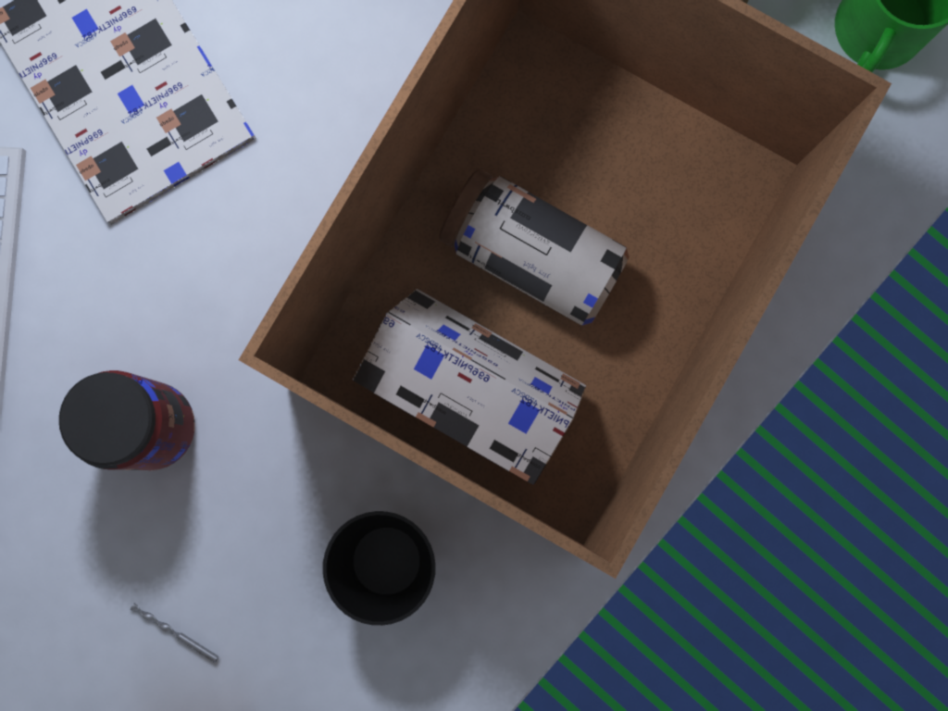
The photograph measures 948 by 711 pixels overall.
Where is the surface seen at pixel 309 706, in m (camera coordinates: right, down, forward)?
(-0.140, 0.299, 1.041)

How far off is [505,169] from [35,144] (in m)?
0.42

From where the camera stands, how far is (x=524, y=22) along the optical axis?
1097 millimetres

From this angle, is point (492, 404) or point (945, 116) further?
point (945, 116)

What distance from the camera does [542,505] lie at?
3.461 ft

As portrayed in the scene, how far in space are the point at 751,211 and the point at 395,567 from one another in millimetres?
440

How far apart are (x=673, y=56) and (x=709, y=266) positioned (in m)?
0.19

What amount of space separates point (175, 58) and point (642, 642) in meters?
1.09

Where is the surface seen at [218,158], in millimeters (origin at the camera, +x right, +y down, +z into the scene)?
(-227, -175, 1087)

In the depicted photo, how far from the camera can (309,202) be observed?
3.557 feet

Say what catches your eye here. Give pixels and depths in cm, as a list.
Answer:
- cup (379,567): 104.9 cm

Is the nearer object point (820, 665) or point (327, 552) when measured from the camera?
point (327, 552)

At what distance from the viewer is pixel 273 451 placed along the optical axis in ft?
3.49

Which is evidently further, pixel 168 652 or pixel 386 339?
pixel 168 652

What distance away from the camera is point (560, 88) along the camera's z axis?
109.1 cm

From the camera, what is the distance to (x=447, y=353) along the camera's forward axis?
0.96 meters

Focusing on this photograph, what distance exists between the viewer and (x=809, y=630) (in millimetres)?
1773

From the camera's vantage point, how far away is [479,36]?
99.4 centimetres
